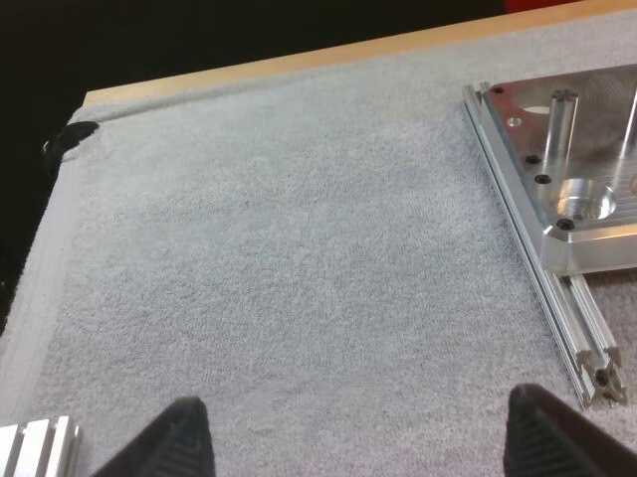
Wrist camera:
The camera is 33 centimeters above the table.
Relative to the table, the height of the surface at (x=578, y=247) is 5 centimeters.
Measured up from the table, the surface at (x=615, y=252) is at 4 centimeters.
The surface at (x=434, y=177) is 0 centimeters above the table.
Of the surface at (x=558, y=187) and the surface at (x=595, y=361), the surface at (x=595, y=361) is lower.
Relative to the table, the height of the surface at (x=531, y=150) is 6 centimeters.
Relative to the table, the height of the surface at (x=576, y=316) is 2 centimeters.
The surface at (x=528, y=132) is 6 centimeters above the table.
